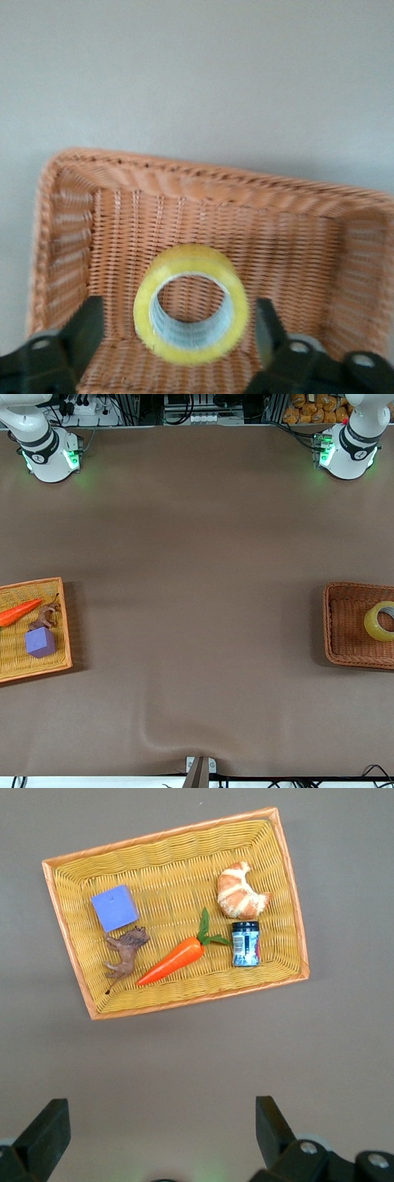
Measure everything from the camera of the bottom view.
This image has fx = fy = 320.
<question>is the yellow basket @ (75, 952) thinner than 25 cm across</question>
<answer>No</answer>
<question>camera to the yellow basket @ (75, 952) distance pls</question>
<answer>Estimated at 53.1 cm.</answer>
